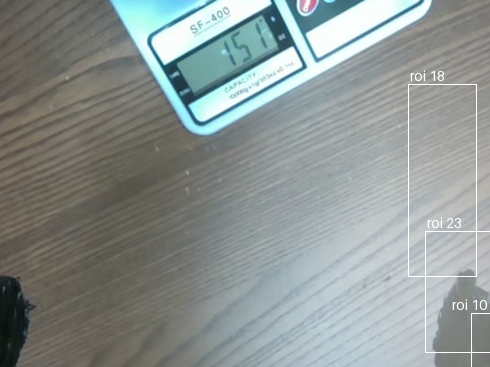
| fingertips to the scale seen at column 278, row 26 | right 20 millimetres, up 28 millimetres, forward 167 millimetres |
